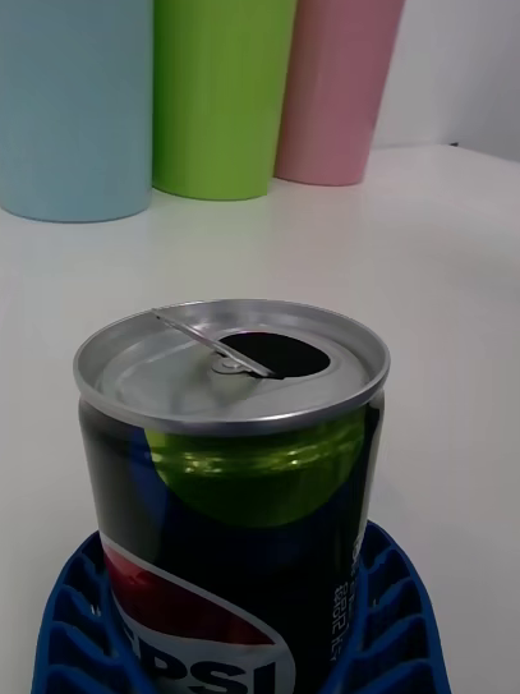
Input: Which lies at the greater depth: point (3,450) or point (343,198)?
Output: point (343,198)
Input: Point (445,601) to point (486,173), how far in cm? No need to be exact. Digits only.
Output: 82
Input: what is distance of point (116,99) to the camera
I need it in cm. No need to be exact. Digits only.
Output: 43
Input: Identify whichever of point (266,131) and point (445,601) lies farther from the camera.
Output: point (266,131)
Input: Estimate how far from the lens point (76,531) is. I need it in cm. No need to be exact. Digits only.
Output: 19
